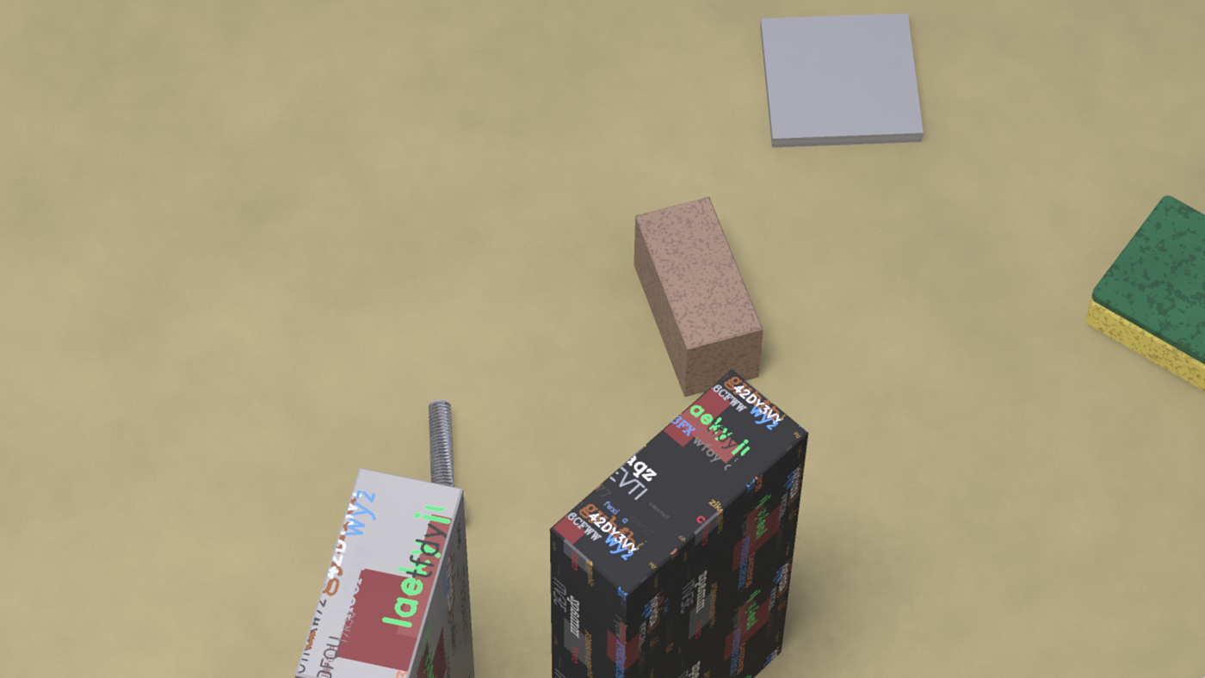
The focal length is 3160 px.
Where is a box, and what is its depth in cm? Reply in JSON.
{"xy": [697, 295], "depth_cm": 133.7}
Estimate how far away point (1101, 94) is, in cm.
144.4
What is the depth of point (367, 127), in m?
1.43
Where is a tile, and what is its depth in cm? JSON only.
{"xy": [840, 80], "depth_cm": 143.8}
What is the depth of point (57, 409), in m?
1.35
